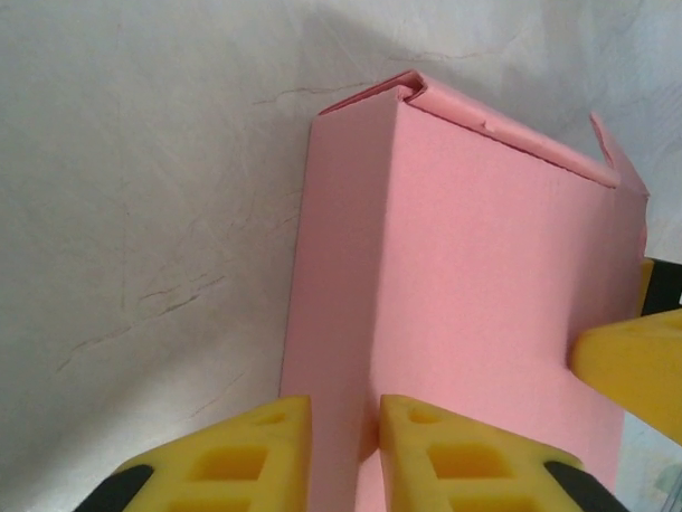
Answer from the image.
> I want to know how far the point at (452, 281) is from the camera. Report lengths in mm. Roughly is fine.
107 millimeters
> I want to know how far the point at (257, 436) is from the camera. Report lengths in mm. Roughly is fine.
72 millimeters
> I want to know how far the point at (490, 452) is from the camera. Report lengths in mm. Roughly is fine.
68 millimeters
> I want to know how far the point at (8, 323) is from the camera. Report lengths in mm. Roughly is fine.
83 millimeters
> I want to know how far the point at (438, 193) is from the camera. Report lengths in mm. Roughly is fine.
103 millimeters
